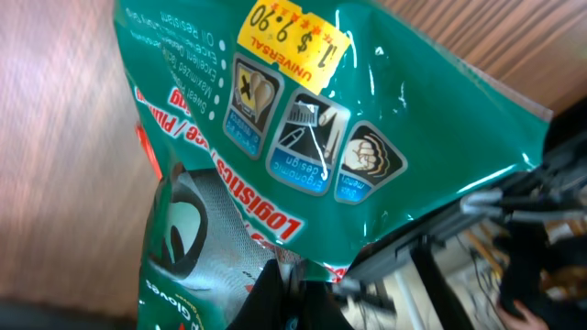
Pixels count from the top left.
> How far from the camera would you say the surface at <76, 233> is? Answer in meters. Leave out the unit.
0.321
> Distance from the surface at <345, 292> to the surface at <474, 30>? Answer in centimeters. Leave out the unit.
35.4
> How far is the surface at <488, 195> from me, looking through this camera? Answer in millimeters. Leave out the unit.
311
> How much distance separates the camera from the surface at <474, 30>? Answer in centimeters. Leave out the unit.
21.3
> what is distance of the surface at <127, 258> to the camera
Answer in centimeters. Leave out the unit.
35.9
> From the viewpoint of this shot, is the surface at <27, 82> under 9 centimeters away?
no
